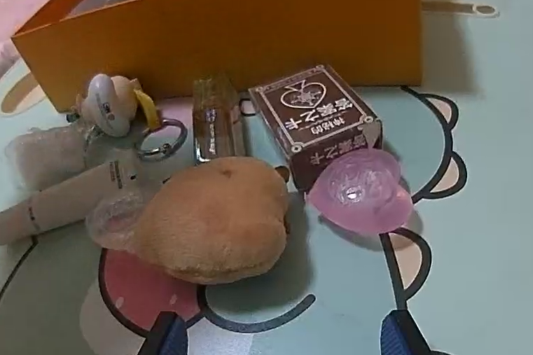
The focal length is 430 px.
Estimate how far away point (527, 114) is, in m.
0.176
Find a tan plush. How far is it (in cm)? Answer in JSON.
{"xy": [211, 227], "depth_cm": 13.2}
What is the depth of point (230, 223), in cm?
13.2
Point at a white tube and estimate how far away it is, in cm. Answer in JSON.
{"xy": [64, 204], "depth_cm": 18.5}
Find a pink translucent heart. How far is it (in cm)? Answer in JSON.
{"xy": [359, 192], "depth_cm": 14.8}
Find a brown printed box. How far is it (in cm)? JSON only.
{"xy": [316, 119], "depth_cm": 16.8}
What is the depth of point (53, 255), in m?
0.181
